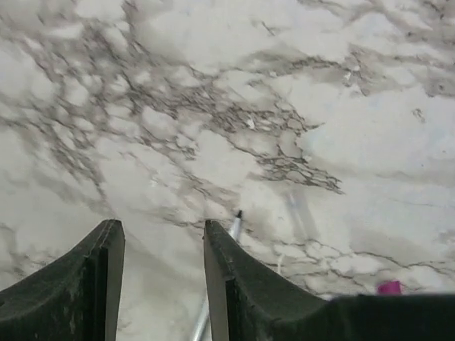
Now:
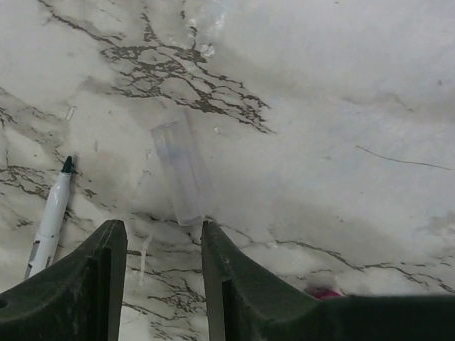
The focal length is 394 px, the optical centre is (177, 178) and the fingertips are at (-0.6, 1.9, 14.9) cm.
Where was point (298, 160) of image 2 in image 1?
[359, 206]
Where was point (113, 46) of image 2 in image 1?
[263, 158]
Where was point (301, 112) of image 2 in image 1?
[356, 183]
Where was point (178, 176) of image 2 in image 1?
[297, 219]
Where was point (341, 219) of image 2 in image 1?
[389, 237]
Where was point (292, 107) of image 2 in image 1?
[352, 181]
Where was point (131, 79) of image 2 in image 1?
[271, 172]
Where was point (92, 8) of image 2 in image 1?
[253, 143]
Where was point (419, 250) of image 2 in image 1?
[438, 253]
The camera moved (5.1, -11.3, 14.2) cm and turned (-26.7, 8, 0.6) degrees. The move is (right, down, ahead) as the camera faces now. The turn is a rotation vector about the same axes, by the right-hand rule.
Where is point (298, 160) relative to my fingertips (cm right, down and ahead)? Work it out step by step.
Match in image 1: (359, 206)
Lens distortion: small
Corrected for the turn = (359, 206) rotated by (26.7, -8, -0.6) degrees = (306, 15)
Disparity in y = 15 - 160 = -145 px
Pixels from centre = 15 - 178 = -163 px
Depth = (focal length * move down - pixels from centre * move ahead) / disparity = (394 * (-11.3) - (-163) * 14.2) / (-145) = (-4452.2 - (-2314.6)) / (-145) = -2137.6 / (-145) = 14.7 cm
Right of the camera = (x - centre x) * depth / focal length = (298 - 177) * 14.7 / 394 = 4.5 cm
Down from the camera = (y - centre y) * depth / focal length = (160 - 178) * 14.7 / 394 = -0.7 cm
From the fingertips = (right, down, depth) - fingertips = (4.5, -0.7, 14.7) - (-0.6, 1.9, 14.9) = (5.1, -2.6, -0.2) cm
Is that point where the fingertips would close? no
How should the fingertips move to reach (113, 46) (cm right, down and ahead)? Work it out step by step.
Match in image 1: (263, 158)
Lens distortion: small
Corrected for the turn = (263, 158) rotated by (26.7, -8, -0.6) degrees = (213, -44)
Disparity in x = 213 - 113 = 100 px
Pixels from centre = 213 - 177 = 36 px
Depth = (focal length * move right - pixels from centre * move ahead) / disparity = (394 * 5.1 - 36 * 14.2) / 100 = (2009.4 - 511.2) / 100 = 1498.2 / 100 = 15.0 cm
Right of the camera = (x - centre x) * depth / focal length = (113 - 177) * 15.0 / 394 = -2.4 cm
Down from the camera = (y - centre y) * depth / focal length = (46 - 178) * 15.0 / 394 = -5.0 cm
From the fingertips = (right, down, depth) - fingertips = (-2.4, -5.0, 15.0) - (-0.6, 1.9, 14.9) = (-1.8, -6.9, 0.1) cm
Is that point where the fingertips would close? no
